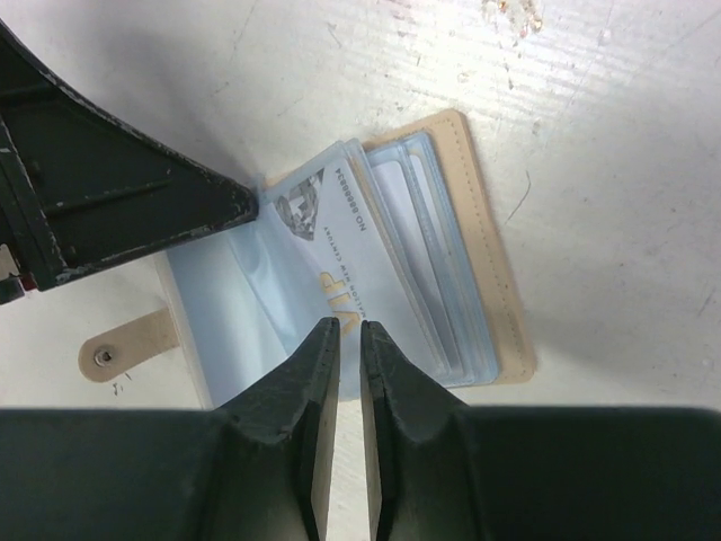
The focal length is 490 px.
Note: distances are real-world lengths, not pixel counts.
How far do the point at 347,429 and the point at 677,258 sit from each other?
0.153 m

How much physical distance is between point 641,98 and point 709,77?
1.8cm

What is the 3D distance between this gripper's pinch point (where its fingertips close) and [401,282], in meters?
0.043

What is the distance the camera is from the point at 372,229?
184 mm

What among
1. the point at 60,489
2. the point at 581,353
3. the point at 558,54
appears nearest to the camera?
the point at 60,489

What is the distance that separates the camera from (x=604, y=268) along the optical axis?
0.555ft

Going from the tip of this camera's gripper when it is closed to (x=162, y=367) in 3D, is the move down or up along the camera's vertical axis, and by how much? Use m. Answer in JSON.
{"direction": "down", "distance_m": 0.036}

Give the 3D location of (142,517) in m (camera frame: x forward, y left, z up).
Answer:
(0.028, 0.013, -0.015)

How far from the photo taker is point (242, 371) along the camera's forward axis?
0.788 ft

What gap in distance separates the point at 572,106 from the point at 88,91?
0.733 ft

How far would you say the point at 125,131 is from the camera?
0.174m

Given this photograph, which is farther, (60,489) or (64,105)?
(64,105)

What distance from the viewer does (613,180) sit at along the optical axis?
16.1cm

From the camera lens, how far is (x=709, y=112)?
0.481ft

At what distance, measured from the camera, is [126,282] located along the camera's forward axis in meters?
0.263

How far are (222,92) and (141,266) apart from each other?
0.339ft

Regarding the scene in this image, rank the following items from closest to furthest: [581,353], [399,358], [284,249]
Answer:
1. [399,358]
2. [581,353]
3. [284,249]

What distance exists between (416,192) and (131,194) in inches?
4.13

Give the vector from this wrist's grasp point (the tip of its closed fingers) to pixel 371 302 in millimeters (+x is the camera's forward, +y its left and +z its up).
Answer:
(43, -8, 5)

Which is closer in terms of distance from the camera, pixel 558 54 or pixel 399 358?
pixel 399 358

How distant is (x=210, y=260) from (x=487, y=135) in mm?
136

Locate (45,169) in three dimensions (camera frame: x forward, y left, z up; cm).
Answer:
(16.2, 10.6, 3.4)

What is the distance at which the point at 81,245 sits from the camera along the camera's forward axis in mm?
168

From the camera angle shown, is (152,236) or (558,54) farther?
(152,236)

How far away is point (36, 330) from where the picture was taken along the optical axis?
30.7 centimetres

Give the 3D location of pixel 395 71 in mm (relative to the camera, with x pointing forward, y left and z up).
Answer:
(180, -13, 73)

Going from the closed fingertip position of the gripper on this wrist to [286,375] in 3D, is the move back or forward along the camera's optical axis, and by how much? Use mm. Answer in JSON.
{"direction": "back", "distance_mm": 54}
